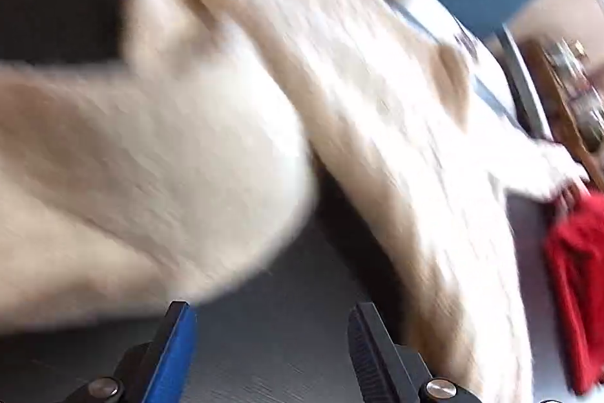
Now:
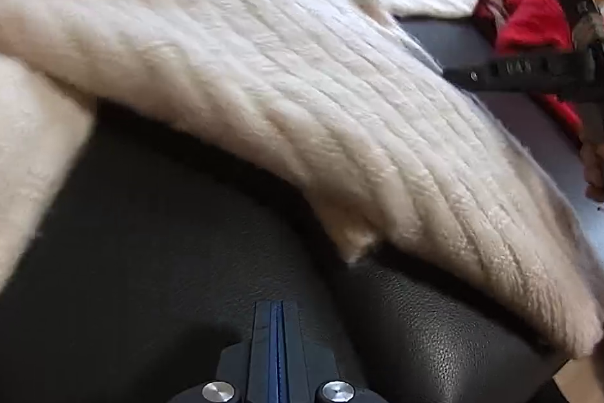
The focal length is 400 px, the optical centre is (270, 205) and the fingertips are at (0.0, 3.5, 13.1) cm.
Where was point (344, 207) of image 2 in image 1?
[424, 339]
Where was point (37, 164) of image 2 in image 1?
[280, 218]
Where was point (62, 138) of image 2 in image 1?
[299, 203]
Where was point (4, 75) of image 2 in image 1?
[290, 134]
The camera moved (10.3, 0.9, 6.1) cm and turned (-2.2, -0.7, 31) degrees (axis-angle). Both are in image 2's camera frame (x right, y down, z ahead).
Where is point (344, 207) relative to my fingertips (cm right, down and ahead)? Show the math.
Match in image 1: (424, 339)
Lens distortion: too large to triangulate
Estimated depth ≈ 17.6 cm
Right of the camera = (x − centre x) × depth ÷ focal length = (344 − 270) × 17.6 ÷ 400 = 3.3 cm
Down from the camera = (y − centre y) × depth ÷ focal length = (207 − 205) × 17.6 ÷ 400 = 0.1 cm
Offset = (right, down, depth) − fingertips = (3.3, 0.1, 17.6) − (0.0, 3.5, 13.1) = (3.3, -3.4, 4.5) cm
Between the fingers? no
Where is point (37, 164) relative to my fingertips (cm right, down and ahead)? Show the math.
Match in image 1: (280, 218)
Lens distortion: too large to triangulate
Estimated depth ≈ 14.3 cm
Right of the camera ≈ -9.5 cm
Down from the camera ≈ -1.7 cm
Offset = (right, down, depth) − fingertips = (-9.5, -1.7, 14.3) − (0.0, 3.5, 13.1) = (-9.5, -5.2, 1.2) cm
Between the fingers? no
